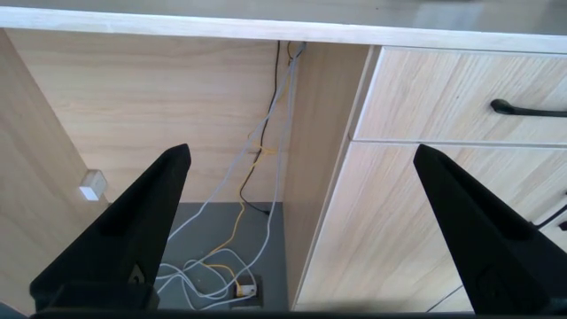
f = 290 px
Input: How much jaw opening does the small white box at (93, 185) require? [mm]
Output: about 87 mm
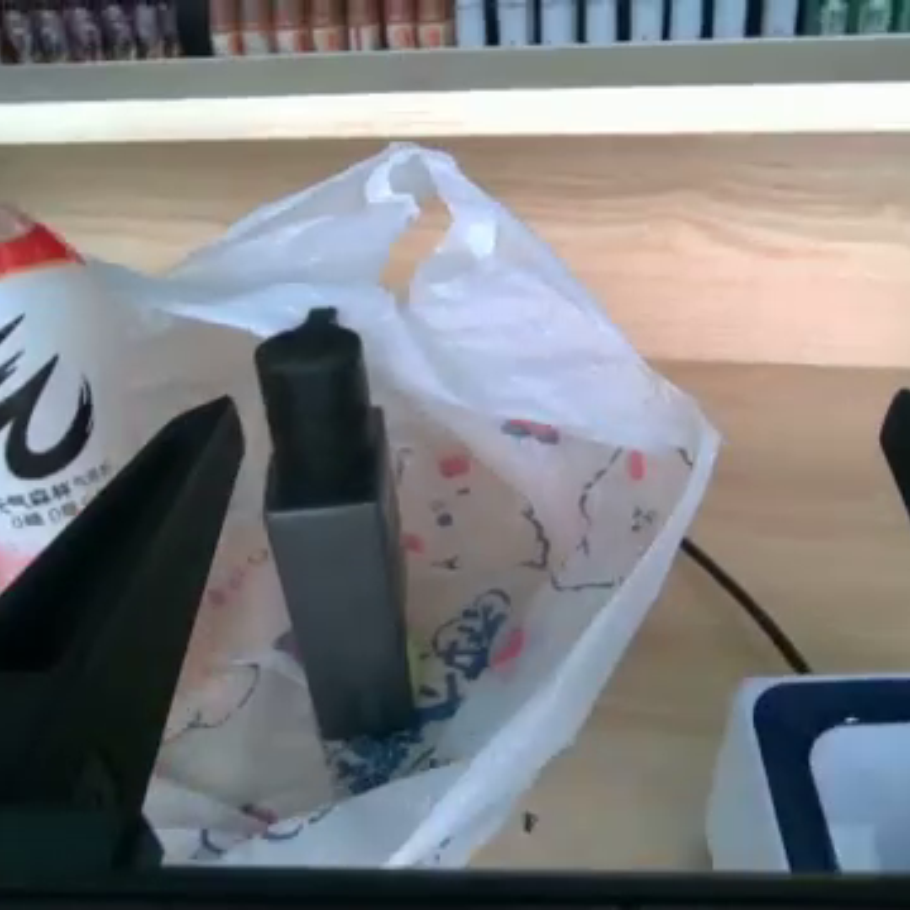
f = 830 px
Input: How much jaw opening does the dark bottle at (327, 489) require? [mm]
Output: about 35 mm
